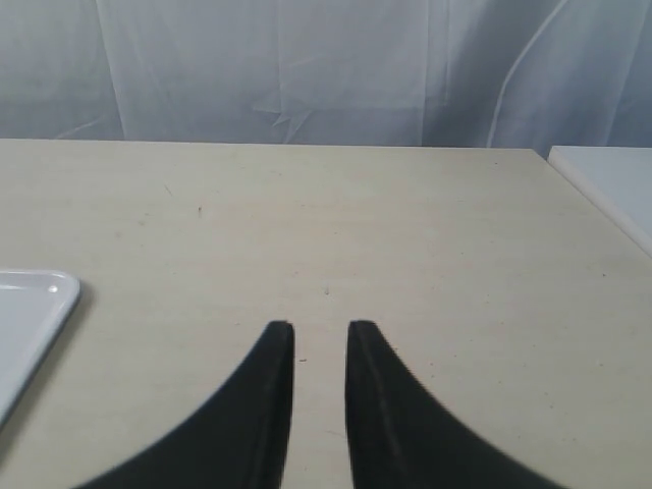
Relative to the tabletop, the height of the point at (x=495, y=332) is 0.000 m.
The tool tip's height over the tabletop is 0.182 m.
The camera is 0.272 m above the tabletop.
